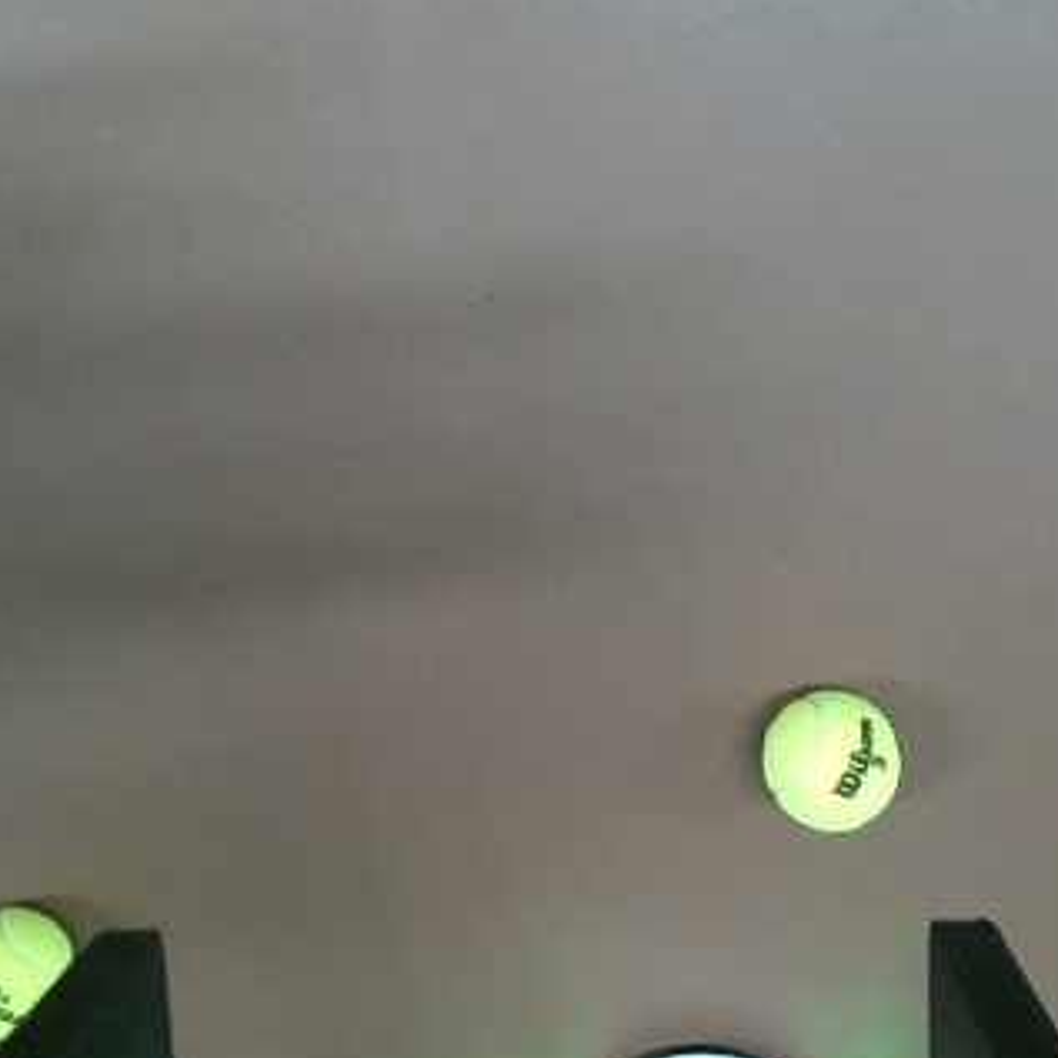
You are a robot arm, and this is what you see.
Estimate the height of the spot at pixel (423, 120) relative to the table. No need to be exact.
0 mm
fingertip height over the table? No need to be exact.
478 mm
